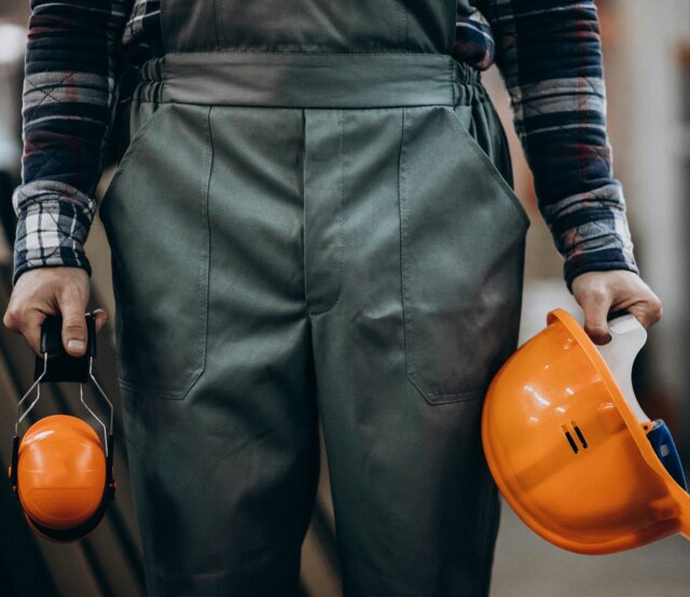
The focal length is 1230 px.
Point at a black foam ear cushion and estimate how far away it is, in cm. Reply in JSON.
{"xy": [73, 530], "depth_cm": 115.4}
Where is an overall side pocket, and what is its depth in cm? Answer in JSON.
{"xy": [456, 259], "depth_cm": 115.9}
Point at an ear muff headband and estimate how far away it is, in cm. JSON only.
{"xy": [67, 374], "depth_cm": 118.1}
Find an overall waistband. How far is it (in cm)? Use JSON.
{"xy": [307, 81], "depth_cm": 113.3}
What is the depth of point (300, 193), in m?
1.136
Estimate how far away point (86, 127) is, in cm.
120.5
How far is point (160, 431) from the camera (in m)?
1.165
